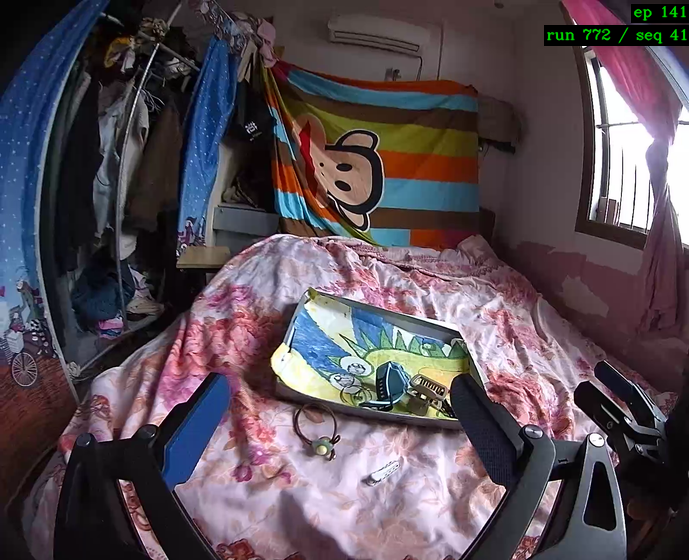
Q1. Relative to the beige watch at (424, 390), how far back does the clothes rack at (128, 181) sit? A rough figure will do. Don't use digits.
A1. Two hundred eighty-three millimetres

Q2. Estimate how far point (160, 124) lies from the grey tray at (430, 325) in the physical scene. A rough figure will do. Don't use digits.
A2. One thousand one hundred five millimetres

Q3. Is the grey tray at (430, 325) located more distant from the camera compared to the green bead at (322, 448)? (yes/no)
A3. Yes

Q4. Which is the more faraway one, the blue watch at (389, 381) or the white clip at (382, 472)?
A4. The blue watch

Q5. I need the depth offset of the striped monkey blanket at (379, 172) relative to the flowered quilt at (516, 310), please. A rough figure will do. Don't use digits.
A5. Five hundred sixty-seven millimetres

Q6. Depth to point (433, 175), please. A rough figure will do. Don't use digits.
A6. One thousand six hundred six millimetres

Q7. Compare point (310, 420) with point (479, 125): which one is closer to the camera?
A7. Point (310, 420)

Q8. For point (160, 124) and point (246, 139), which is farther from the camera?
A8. Point (246, 139)

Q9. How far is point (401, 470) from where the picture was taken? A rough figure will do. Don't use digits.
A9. Two hundred eighty-three millimetres

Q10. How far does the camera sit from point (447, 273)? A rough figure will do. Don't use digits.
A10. One thousand three hundred ninety-three millimetres

